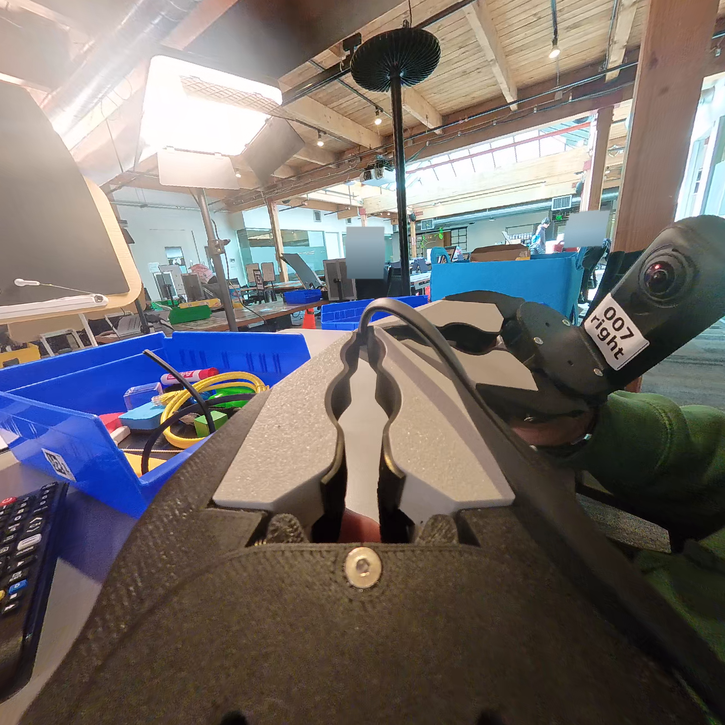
(1) What is the distance between the camera and the point at (118, 310) in m? Number only.
Solution: 1.93
(2) How much is the distance from the point at (596, 119) to the point at (569, 52) in m? Number only.
Solution: 0.95
(3) In terms of depth, which comes first from the camera: the point at (430, 461) or the point at (596, 119)?
Solution: point at (430, 461)
(4) Could you estimate how far the point at (569, 52) is from the camera in m? Number only.
Solution: 3.98
(5) Compute the depth of the point at (365, 466) in camera coordinates. [m] Number only.
Solution: 0.28
(6) Tell me the distance from the camera to the point at (691, 512). [m] Number only.
Solution: 0.23
(7) In this picture, how far from the camera is the point at (187, 49) in m? Number only.
Solution: 2.54
